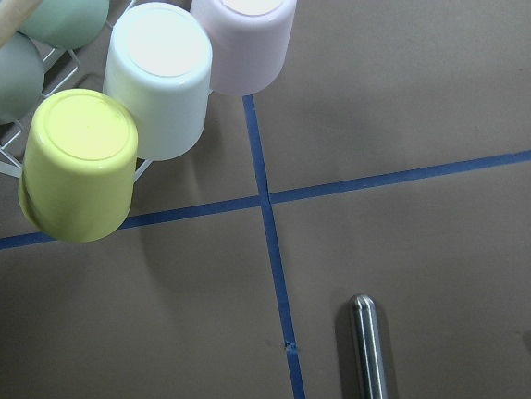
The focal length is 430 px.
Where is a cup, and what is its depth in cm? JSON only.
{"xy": [80, 161], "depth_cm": 23.1}
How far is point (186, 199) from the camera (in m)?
0.387
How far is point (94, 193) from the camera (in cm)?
24.8
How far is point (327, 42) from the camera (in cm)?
39.7
